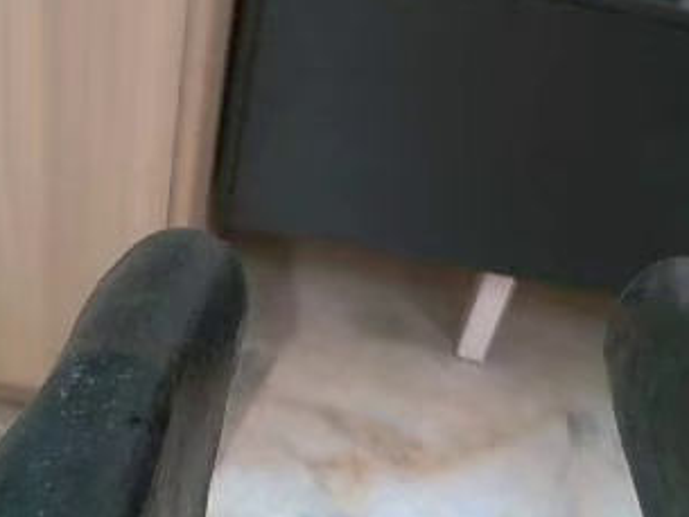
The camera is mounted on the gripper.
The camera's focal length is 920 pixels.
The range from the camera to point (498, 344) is 124.5 cm.
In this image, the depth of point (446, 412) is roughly 112.7 cm.
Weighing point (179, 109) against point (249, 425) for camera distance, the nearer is point (179, 109).
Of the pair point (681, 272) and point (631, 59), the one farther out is point (631, 59).
